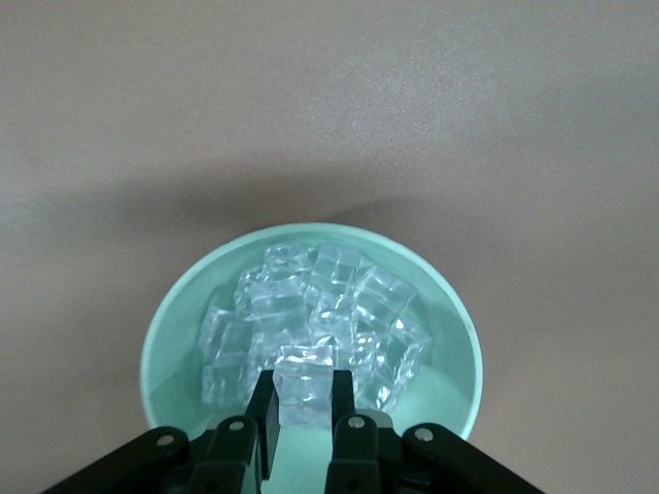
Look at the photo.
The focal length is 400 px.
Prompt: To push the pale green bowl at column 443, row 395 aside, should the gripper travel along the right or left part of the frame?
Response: Right.

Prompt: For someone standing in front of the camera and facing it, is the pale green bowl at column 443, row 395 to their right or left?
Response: Left.

